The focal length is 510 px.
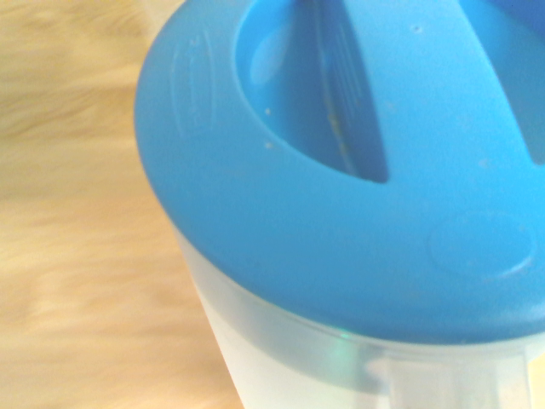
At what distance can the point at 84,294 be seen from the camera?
14.99 inches

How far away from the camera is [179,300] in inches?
14.82

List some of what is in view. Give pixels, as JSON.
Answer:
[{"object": "cloudy pitcher wall", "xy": [281, 357]}, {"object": "blue lid", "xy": [341, 187]}]

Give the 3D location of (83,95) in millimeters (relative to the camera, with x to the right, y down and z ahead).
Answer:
(-165, -90, 450)

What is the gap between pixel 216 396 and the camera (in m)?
0.35

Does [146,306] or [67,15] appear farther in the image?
[67,15]

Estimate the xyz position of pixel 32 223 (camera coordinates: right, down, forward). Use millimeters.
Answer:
(-186, 18, 403)

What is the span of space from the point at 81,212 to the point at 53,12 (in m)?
0.21

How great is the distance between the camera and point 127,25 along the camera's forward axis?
479mm

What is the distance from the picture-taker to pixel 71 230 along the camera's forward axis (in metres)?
0.40

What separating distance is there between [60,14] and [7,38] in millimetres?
52

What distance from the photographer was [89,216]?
1.330ft

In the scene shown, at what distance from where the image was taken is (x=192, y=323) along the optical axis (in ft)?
1.21

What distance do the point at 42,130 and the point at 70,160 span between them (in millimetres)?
39

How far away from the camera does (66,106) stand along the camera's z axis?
0.45 metres

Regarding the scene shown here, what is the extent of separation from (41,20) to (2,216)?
197 millimetres
